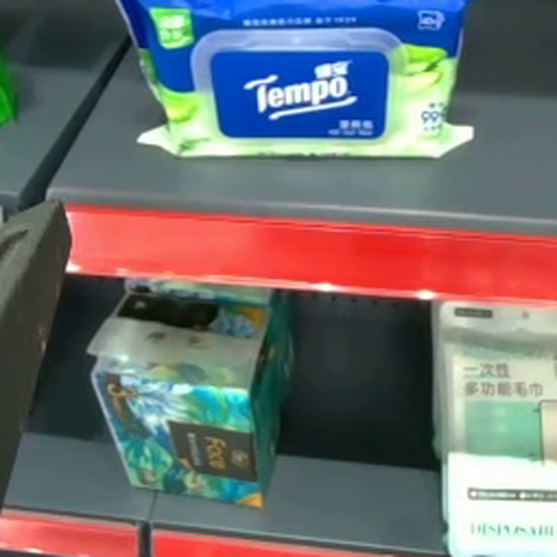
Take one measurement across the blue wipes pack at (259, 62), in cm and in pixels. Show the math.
Real span ≈ 17.7 cm
Opposite edges: (141, 63), (458, 61)
Span in the image = √((458 - 141)² + (63 - 61)²) = 317 px
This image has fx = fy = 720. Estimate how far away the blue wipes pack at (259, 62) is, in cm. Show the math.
Distance = focal length · real span / span in the image = 720 · 17.7 / 317 = 40.2 cm
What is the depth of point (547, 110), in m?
0.474
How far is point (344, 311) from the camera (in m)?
0.882
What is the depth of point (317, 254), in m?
0.403
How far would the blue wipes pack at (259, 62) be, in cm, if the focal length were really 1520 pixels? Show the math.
Distance = focal length · real span / span in the image = 1520 · 17.7 / 317 = 84.9 cm
